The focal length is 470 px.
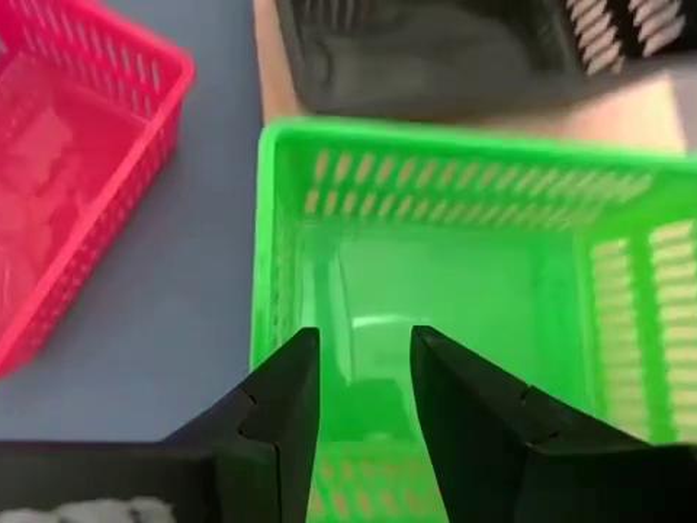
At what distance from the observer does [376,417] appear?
0.187 meters

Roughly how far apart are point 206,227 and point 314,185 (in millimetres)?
86

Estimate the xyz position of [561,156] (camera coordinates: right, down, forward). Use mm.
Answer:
(72, -36, 164)

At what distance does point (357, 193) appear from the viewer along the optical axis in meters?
0.180

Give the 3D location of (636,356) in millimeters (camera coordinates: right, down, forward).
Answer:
(118, 39, 199)

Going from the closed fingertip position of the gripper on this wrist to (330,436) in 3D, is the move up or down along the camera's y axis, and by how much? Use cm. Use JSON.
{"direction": "down", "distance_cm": 4.8}

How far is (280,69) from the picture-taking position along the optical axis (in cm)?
20.6

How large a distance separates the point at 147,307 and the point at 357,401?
11.1 centimetres

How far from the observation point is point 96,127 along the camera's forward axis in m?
0.228

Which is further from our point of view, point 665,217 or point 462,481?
point 665,217

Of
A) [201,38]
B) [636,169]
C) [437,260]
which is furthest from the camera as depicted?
[201,38]

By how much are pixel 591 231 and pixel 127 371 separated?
222mm

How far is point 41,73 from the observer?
0.227 m

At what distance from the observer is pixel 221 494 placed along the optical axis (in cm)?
3.5

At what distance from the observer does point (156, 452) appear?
0.111 ft

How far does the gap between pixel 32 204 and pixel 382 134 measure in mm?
177

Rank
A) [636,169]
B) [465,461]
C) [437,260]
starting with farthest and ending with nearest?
[437,260] > [636,169] > [465,461]

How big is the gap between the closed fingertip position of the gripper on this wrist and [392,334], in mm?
86

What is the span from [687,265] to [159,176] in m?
0.230

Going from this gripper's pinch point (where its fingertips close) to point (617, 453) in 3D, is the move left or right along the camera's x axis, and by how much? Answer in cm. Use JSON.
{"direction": "right", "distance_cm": 2.1}

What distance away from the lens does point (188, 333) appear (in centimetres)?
22.2

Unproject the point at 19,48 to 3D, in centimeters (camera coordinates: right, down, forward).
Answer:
(-16.4, -10.6, 22.3)

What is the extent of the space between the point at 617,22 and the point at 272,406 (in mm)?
225

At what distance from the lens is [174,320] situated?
22.2 cm

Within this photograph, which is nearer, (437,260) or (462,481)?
(462,481)

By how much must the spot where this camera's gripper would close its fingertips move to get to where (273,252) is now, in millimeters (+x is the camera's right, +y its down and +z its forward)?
(-25, -23, 27)

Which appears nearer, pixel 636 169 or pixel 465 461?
pixel 465 461
